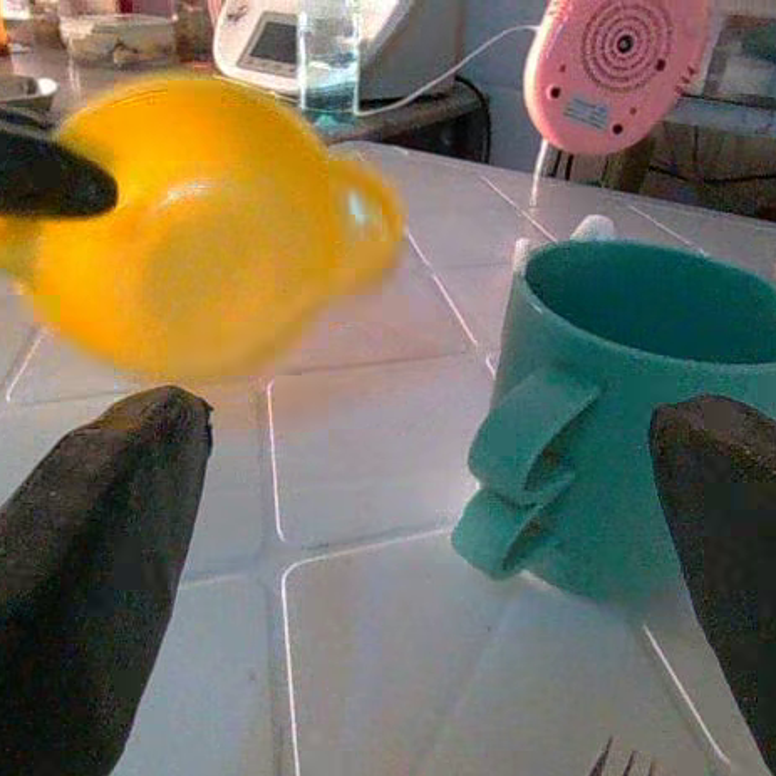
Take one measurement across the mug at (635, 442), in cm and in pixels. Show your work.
Real size: about 10.7 cm
Endpoints: (596, 597), (685, 251)
Size in the image = sqrt((685 - 596)^2 + (597 - 251)^2) = 357 px
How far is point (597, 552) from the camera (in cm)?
18.1
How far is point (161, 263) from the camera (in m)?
0.25
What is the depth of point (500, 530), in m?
0.16
